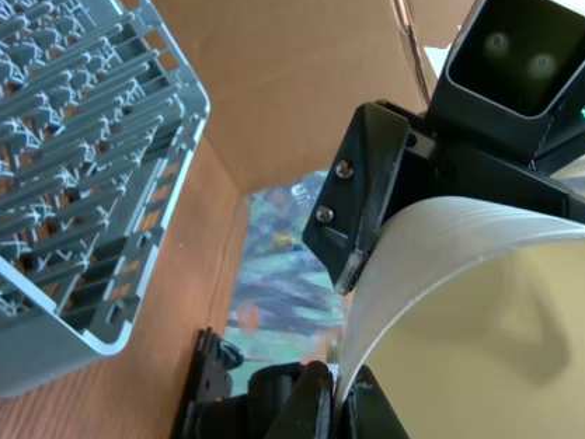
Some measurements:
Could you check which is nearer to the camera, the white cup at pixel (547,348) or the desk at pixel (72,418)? The white cup is closer.
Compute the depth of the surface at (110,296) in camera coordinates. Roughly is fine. Approximately 17 inches.
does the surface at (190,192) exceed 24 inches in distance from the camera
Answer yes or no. Yes
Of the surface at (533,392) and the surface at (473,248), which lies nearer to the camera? Closer: the surface at (473,248)
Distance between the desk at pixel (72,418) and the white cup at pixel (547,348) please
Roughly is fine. Close to 17 inches.
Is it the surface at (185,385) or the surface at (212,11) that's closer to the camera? Closer: the surface at (185,385)
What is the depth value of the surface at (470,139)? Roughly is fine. 7 inches from the camera.
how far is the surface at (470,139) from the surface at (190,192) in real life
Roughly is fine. My estimate is 25 inches.
